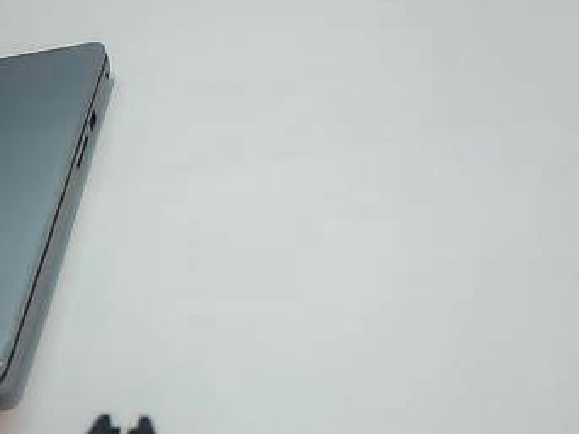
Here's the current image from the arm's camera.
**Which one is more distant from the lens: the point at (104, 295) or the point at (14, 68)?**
The point at (14, 68)

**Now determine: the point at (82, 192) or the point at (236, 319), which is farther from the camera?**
The point at (82, 192)

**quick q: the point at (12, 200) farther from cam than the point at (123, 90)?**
No

